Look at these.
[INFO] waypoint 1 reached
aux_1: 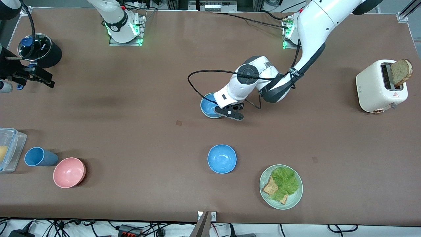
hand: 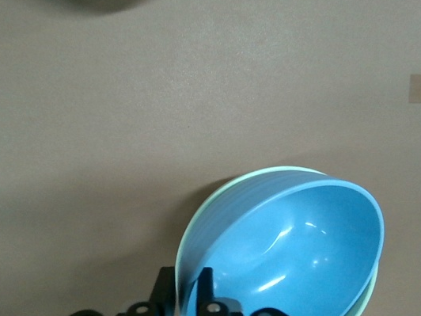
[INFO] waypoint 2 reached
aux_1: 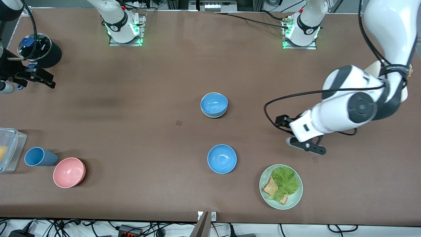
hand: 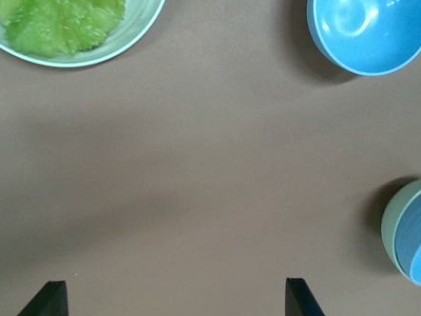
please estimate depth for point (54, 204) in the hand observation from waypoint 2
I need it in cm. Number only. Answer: 38.5
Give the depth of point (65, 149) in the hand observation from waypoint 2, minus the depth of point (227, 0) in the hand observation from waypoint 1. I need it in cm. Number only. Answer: 14.9
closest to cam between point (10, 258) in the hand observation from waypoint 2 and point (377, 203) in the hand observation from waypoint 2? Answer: point (10, 258) in the hand observation from waypoint 2
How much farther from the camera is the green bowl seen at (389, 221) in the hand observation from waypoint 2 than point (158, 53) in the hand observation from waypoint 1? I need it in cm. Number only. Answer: 20.9
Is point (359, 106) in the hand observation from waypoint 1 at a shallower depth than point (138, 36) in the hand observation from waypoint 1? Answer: no
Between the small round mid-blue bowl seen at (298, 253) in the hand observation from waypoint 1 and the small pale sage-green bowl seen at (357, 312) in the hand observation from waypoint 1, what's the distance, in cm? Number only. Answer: 5.6
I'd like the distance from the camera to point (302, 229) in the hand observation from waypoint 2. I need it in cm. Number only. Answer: 45.1
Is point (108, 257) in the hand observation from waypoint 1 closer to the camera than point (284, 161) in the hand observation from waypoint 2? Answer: yes
